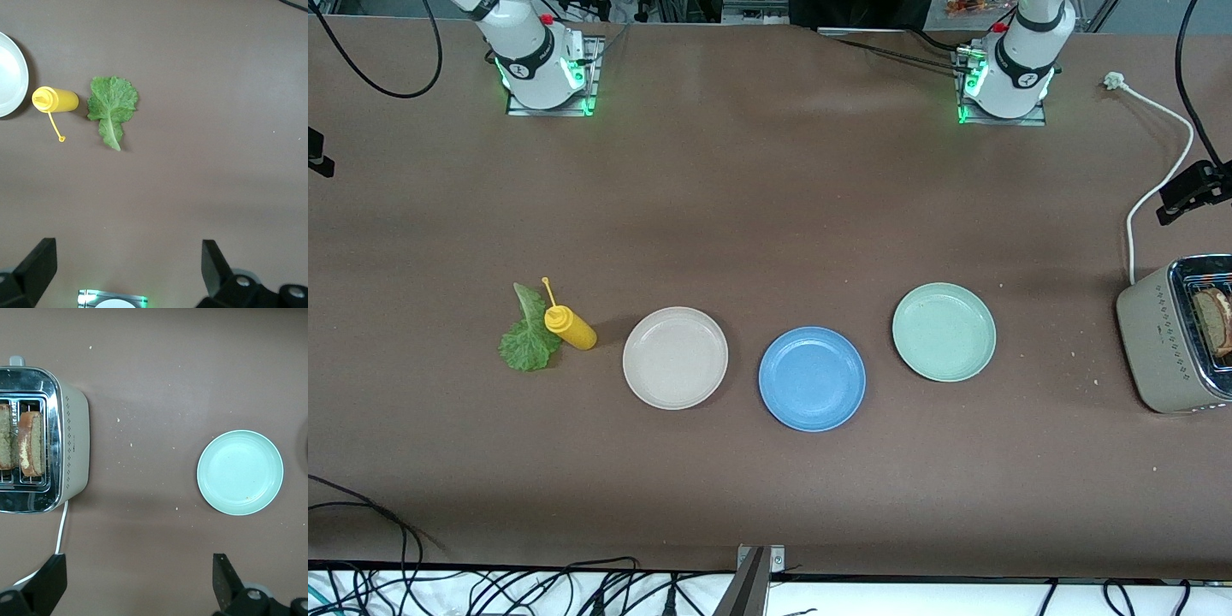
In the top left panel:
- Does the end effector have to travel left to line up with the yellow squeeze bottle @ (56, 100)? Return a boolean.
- True
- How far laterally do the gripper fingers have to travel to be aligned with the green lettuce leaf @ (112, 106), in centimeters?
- 6.8 cm to the left, approximately.
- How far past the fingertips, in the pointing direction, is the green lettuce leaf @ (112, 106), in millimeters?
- The green lettuce leaf @ (112, 106) is 425 mm ahead.
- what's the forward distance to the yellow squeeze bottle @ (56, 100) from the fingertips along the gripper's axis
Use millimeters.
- Close to 314 mm.
